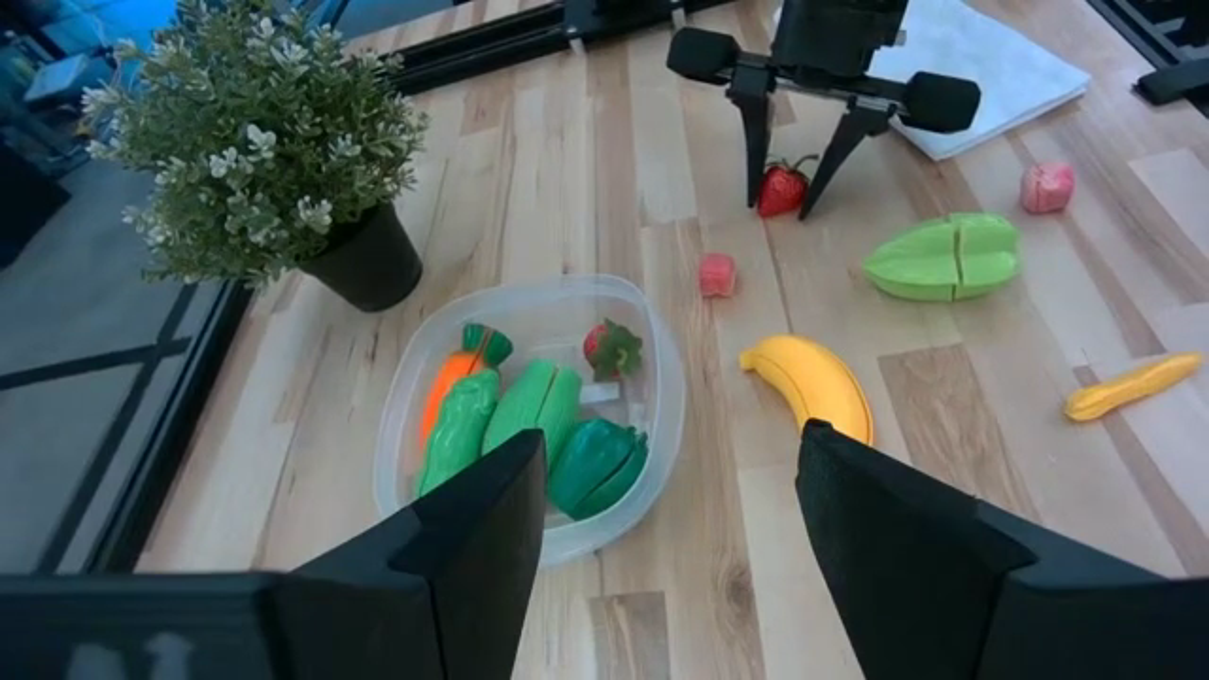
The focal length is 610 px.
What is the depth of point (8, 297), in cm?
265.1
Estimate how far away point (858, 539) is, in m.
0.083
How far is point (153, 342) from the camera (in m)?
2.183
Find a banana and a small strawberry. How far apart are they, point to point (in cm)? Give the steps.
Banana: at (800, 367), depth ≈ 32.3 cm
Small strawberry: at (783, 189), depth ≈ 41.0 cm
Gap in the image plane ≈ 11.7 cm
Depth gap = 41.0 − 32.3 = 8.7 cm
Total distance = √(gap in the image plane² + depth gap²) = √(11.7² + 8.7²) = 14.6 cm
